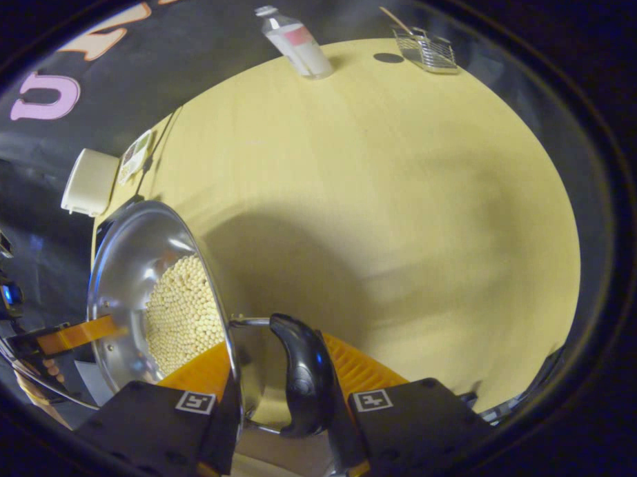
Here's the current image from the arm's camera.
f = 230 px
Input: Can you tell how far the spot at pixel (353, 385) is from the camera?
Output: 7.6 cm.
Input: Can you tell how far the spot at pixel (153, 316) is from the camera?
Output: 20.4 cm.
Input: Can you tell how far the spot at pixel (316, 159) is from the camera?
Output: 25.3 cm.
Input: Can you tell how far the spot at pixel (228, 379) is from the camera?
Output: 7.5 cm.
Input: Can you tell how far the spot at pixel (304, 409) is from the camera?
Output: 6.9 cm.
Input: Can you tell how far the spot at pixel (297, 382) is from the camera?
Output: 8.0 cm.
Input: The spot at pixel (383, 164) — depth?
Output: 22.6 cm.
